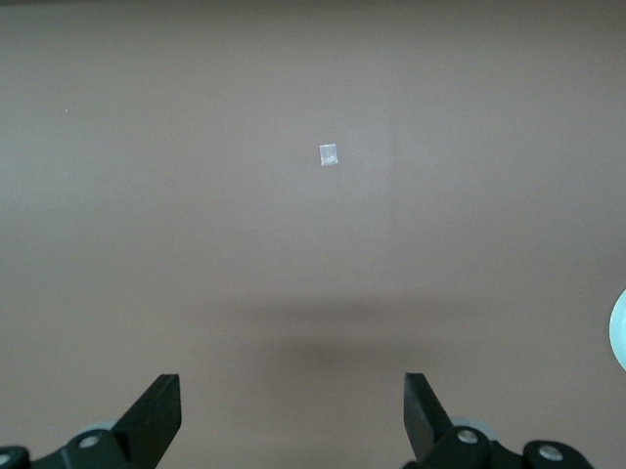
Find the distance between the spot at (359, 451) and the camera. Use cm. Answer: around 57.6 centimetres
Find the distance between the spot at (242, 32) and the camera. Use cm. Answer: around 55.7 centimetres
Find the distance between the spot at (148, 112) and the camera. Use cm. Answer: around 57.7 centimetres
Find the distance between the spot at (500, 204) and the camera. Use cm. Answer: around 53.7 centimetres
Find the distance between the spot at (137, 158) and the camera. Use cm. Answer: around 58.2 centimetres
